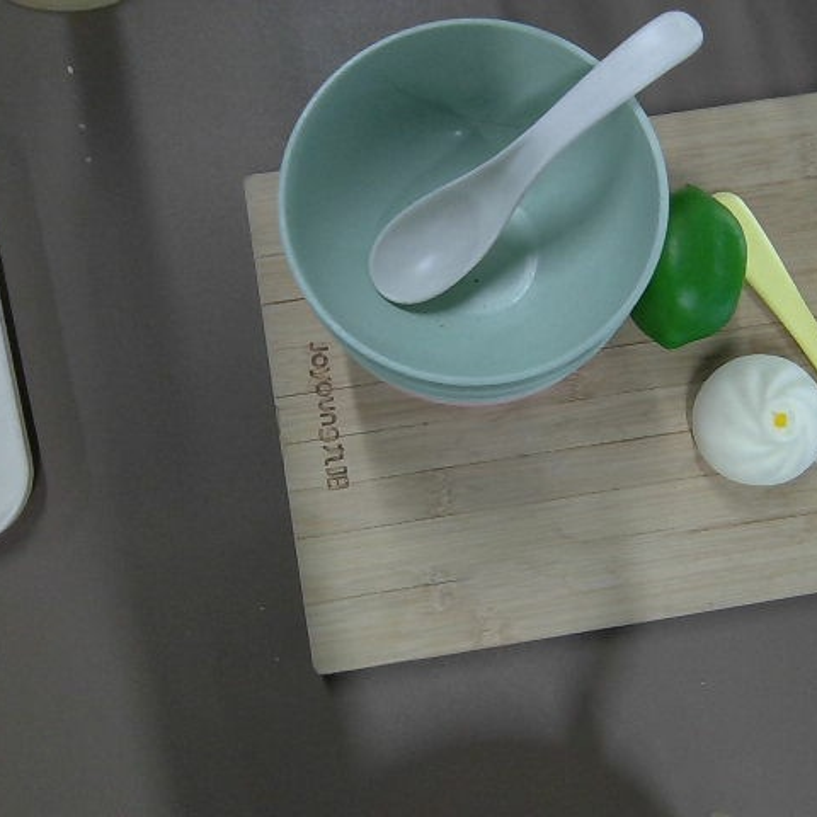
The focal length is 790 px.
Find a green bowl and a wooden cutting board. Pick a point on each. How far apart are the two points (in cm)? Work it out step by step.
Green bowl: pixel (426, 102), depth ~ 30.8 cm
Wooden cutting board: pixel (562, 511), depth ~ 36.9 cm
Gap in the image plane ~ 17.8 cm
Depth gap = 36.9 - 30.8 = 6.1 cm
Total distance = sqrt(gap in the image plane**2 + depth gap**2) = sqrt(17.8**2 + 6.1**2) = 18.8 cm
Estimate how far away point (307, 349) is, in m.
0.369
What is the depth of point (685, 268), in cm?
32.9
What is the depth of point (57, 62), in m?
0.392
